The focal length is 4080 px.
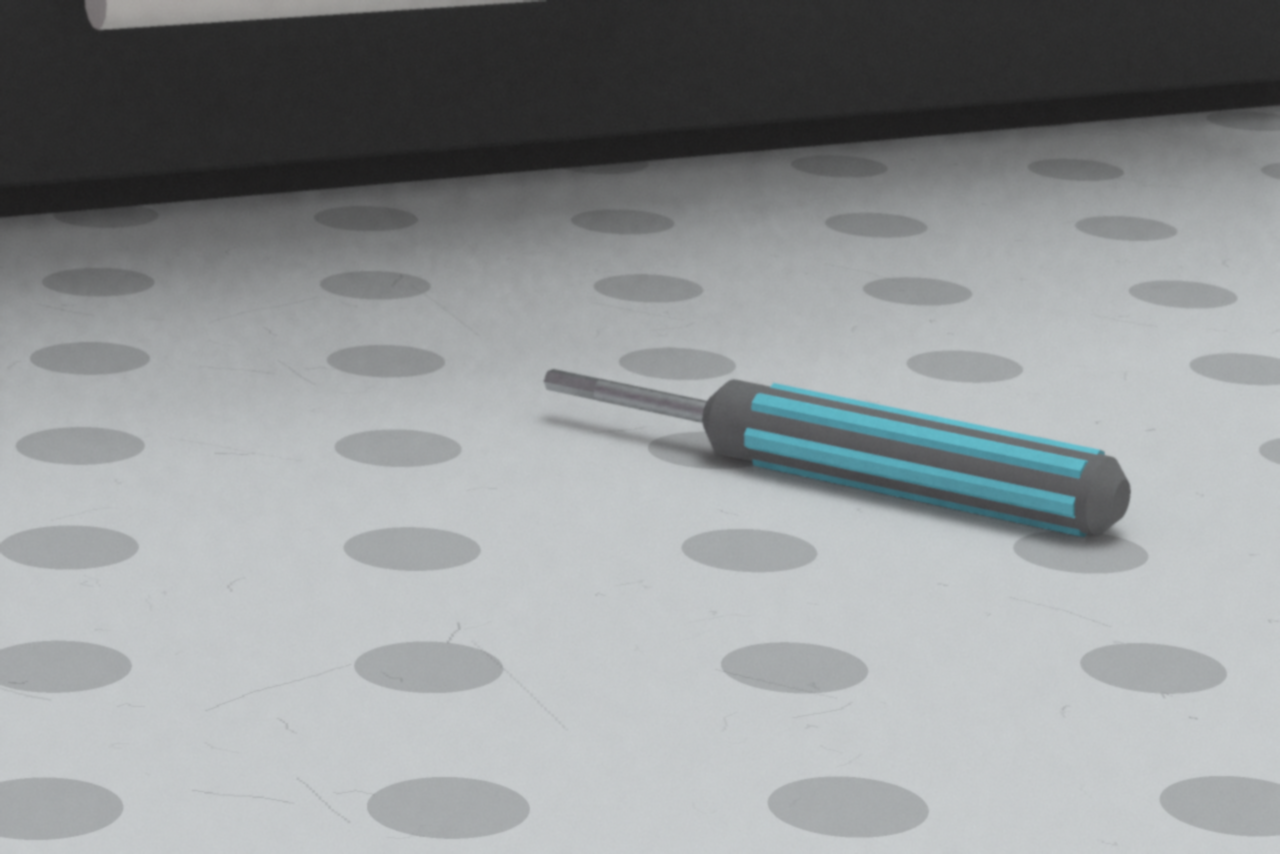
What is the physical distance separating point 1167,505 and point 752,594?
8.4 cm

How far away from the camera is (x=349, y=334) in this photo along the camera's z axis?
0.72 metres

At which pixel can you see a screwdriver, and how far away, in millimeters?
(892, 451), 636 millimeters

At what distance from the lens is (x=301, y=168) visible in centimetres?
82.1

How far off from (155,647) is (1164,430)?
198 millimetres

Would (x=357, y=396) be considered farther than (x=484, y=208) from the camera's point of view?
No

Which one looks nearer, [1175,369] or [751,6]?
[1175,369]

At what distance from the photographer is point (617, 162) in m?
0.86

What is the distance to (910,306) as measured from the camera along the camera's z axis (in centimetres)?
75.4

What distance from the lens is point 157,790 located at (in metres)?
0.51

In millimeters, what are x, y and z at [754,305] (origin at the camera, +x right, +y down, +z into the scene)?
(21, -22, 751)

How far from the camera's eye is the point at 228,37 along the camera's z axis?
79.2cm

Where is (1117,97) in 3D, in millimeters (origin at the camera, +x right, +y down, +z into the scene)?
(107, -74, 914)

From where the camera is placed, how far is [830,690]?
0.56 metres

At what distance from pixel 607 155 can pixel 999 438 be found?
0.24 meters

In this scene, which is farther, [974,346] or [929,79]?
[929,79]

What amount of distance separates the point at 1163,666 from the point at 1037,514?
0.192ft

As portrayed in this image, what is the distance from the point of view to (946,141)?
0.89 meters
